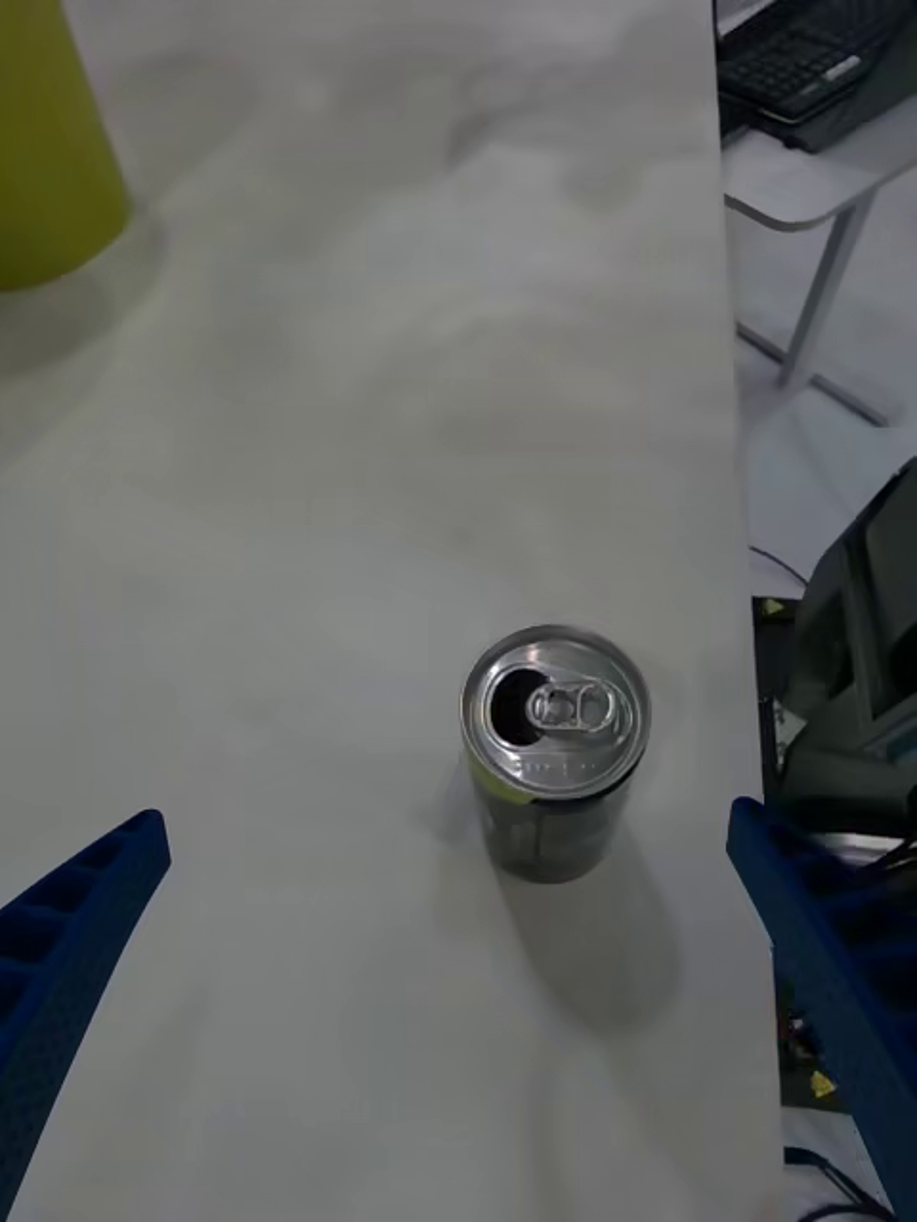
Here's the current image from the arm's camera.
Query: How wide is the shiny metal can at <551, 743>, so I know how far to open the claw?
a) 5 cm
b) 9 cm
Result: a
